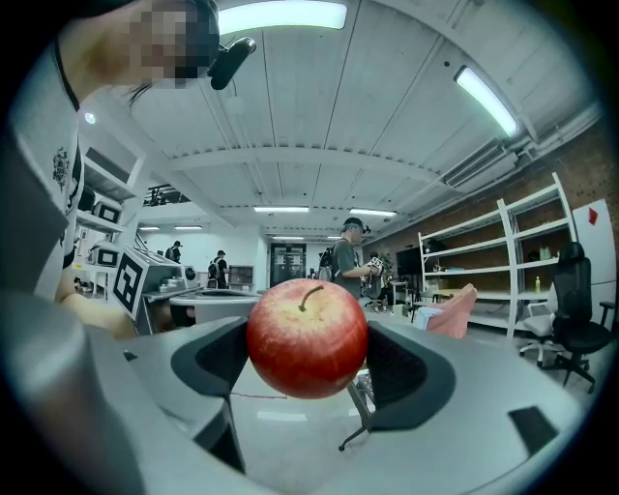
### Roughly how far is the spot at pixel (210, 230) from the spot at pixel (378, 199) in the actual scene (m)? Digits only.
5.19

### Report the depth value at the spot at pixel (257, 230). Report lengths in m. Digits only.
4.62

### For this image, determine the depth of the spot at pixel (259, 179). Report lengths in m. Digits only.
2.47

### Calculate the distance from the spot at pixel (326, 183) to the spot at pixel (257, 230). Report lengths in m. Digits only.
2.92

